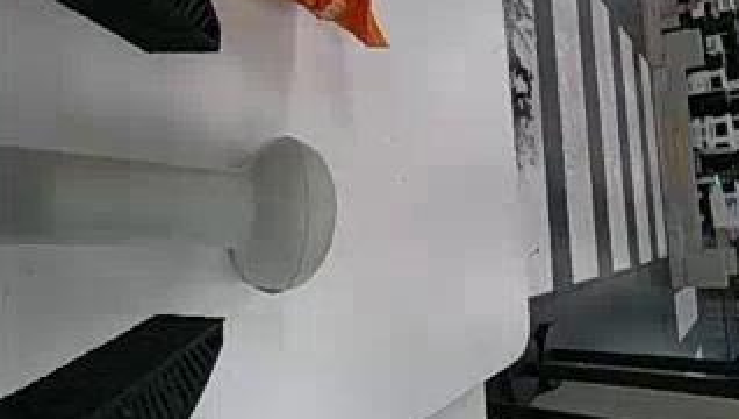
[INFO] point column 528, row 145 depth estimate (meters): 2.550
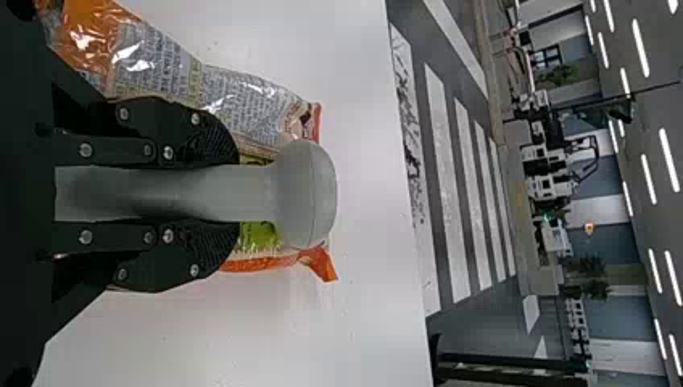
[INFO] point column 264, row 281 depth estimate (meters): 0.304
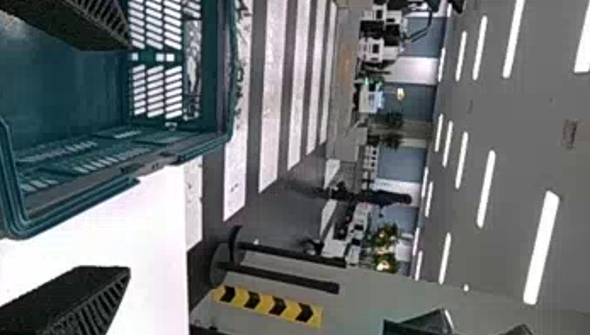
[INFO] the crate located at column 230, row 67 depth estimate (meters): 0.450
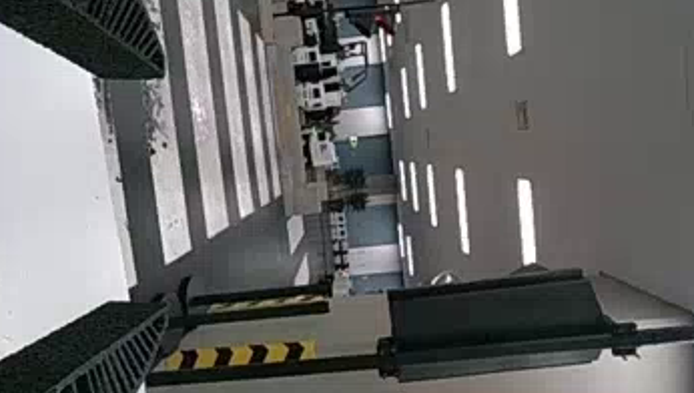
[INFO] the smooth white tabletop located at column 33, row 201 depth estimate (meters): 0.434
